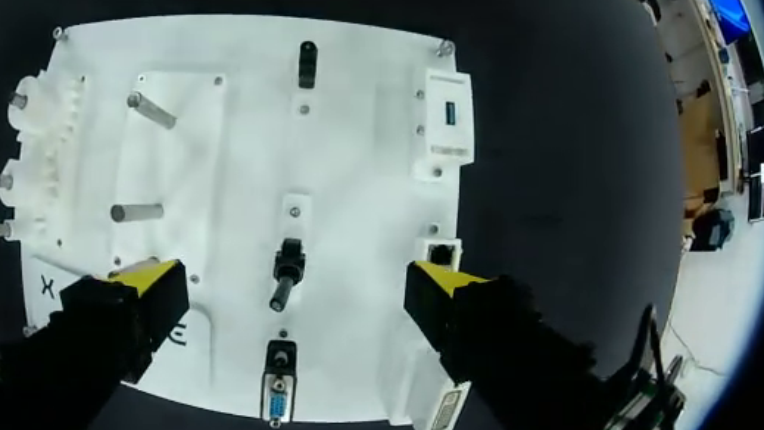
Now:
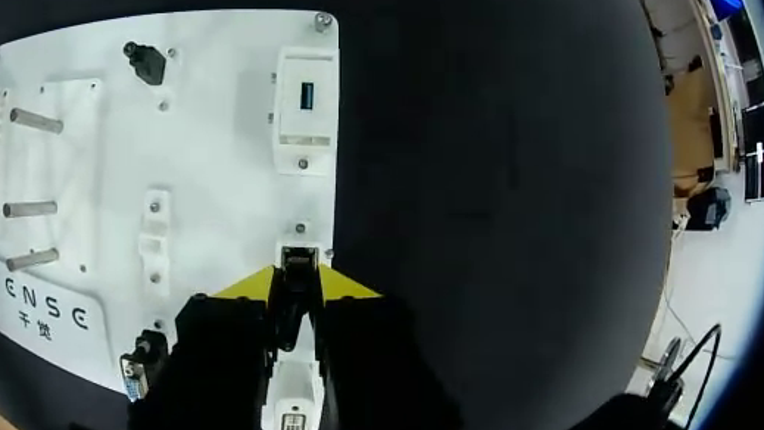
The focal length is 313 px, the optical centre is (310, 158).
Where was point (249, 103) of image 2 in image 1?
[388, 115]
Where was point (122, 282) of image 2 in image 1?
[241, 291]
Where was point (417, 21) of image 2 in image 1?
[507, 54]
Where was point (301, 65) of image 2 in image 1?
[443, 86]
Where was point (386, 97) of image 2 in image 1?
[490, 118]
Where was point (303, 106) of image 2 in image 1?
[448, 122]
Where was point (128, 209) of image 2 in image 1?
[257, 214]
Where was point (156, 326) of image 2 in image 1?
[282, 335]
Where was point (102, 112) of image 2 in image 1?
[225, 110]
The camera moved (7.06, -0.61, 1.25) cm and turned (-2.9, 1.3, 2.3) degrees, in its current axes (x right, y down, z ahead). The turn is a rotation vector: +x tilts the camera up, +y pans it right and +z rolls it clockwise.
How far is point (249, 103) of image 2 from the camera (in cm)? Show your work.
In image 1: (388, 115)
Lens distortion: small
Without the rotation = (388, 115) rotated by (2.9, -1.3, -2.3) degrees = (379, 96)
Shift in x = 379 - 249 = 130 px
Pixels from centre = 379 - 310 = 69 px
Depth = (focal length * move right - pixels from centre * move ahead) / shift = (313 * 7.06 - 69 * 1.25) / 130 = (2209.78 - 86.25) / 130 = 2123.53 / 130 = 16.3 cm
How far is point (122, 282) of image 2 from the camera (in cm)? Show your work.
In image 1: (241, 291)
Lens distortion: too large to triangulate
Depth by eye ≈ 14.6 cm
